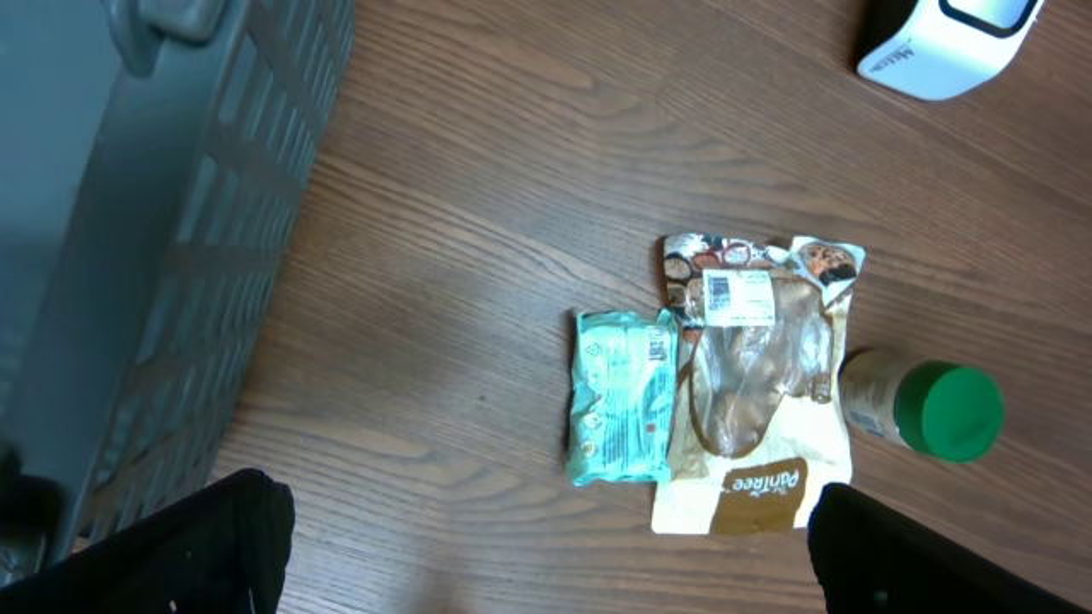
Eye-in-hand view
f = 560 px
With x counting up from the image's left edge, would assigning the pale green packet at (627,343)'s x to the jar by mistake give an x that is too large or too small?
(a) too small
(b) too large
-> a
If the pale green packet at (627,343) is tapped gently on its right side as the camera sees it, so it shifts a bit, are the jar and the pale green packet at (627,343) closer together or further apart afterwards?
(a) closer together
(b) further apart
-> b
